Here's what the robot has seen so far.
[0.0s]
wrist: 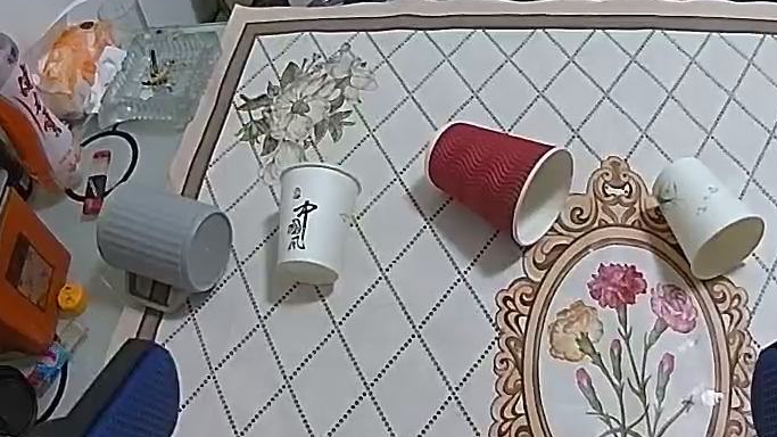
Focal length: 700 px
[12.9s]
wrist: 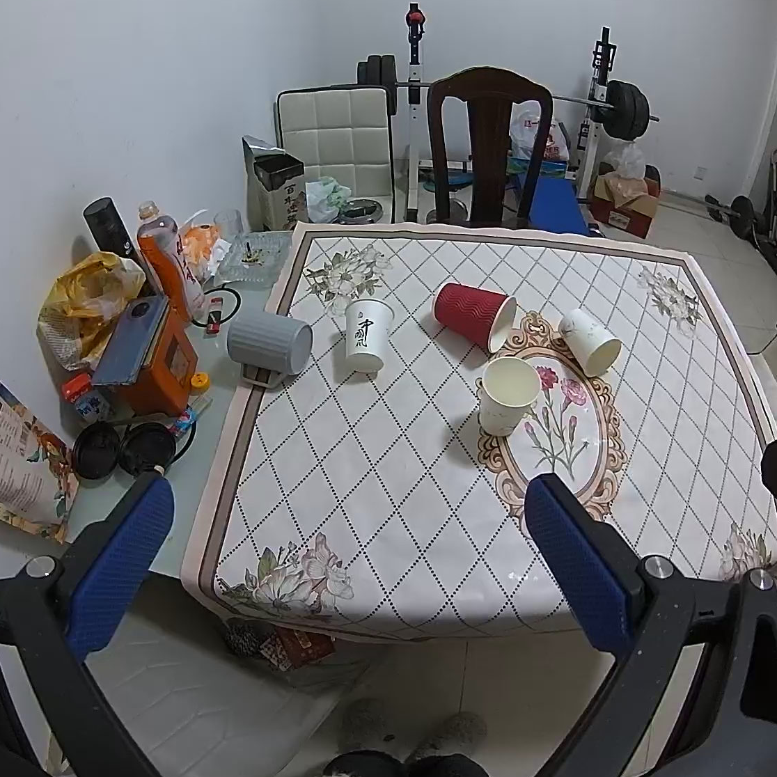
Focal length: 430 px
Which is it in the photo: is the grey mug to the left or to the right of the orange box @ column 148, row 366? right
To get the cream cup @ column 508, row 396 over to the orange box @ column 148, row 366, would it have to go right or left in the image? left
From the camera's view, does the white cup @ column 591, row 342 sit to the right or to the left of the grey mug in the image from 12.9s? right
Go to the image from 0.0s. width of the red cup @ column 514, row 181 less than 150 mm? yes
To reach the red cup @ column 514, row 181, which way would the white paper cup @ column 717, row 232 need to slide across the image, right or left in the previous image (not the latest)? left
